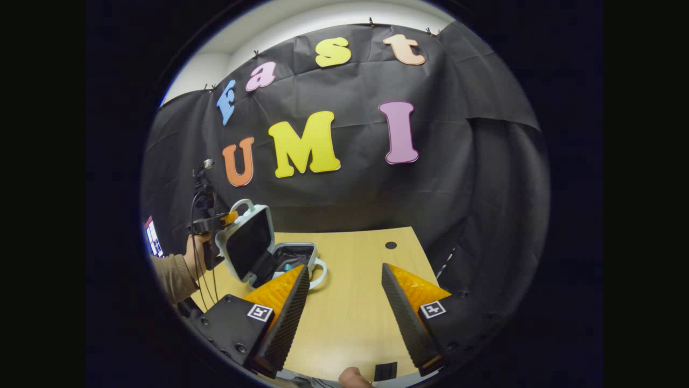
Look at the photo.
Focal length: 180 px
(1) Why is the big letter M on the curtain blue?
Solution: The letter M is actually yellow, not blue.
(2) I'd like to know which is nearer the camera: the spot at pixel 328,314 or the spot at pixel 414,254.
Solution: the spot at pixel 328,314
(3) Is the suitcase near 269,258 less than 400 millimeters out from the lens? Yes or no?
Solution: no
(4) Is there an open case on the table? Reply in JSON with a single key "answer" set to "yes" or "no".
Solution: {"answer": "yes"}
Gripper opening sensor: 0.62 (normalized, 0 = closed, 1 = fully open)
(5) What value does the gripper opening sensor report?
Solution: The gripper opening sensor reports 0.62 on its normalized scale.
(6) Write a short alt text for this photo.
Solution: A fisheye view of a gripper over a wooden table with an open case, in front of a black curtain decorated with colourful letters.
